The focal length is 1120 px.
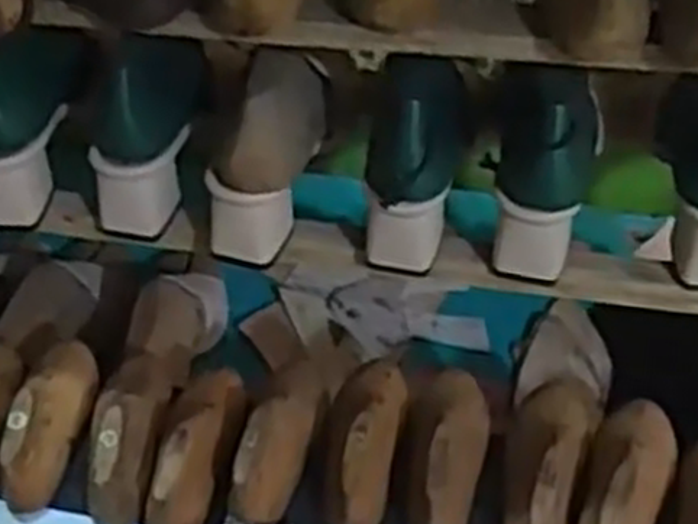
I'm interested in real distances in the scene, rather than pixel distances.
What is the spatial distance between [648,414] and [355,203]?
0.797 feet

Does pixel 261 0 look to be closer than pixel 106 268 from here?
Yes

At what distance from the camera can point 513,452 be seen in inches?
29.79

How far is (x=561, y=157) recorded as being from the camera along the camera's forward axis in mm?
675

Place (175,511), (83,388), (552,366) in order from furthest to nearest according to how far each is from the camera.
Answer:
(552,366)
(83,388)
(175,511)

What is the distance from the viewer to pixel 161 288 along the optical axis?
913mm

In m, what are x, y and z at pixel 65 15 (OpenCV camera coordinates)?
(-0.167, -0.145, 0.642)

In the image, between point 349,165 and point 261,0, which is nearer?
point 261,0

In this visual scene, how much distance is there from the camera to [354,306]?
104.9cm

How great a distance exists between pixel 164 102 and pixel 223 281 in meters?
0.330

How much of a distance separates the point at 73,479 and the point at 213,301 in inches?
11.08

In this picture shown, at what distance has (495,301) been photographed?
3.411ft

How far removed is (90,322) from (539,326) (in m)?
0.405

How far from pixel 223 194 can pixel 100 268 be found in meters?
0.370

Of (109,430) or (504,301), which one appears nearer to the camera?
(109,430)

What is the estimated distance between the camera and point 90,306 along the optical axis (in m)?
0.984

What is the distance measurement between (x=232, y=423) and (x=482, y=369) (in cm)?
30.8

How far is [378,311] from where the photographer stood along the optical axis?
1045 millimetres

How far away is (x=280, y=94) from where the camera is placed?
712 mm

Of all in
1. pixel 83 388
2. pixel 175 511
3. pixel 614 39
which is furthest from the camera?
pixel 83 388

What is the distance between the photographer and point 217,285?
1.046m

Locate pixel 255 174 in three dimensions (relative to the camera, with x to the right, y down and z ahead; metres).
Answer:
(-0.059, -0.056, 0.703)

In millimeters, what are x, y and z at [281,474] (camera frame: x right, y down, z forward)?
(-44, 138, 736)
